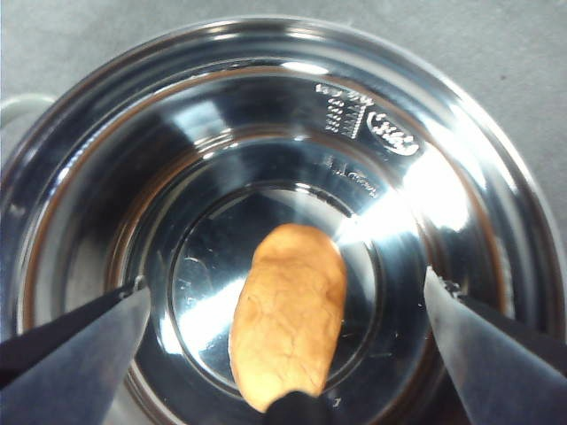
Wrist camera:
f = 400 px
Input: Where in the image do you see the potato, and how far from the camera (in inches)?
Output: <288, 313>, 7 inches
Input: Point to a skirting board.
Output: no skirting board in this image
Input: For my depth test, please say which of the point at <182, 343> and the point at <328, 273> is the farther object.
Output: point at <182, 343>
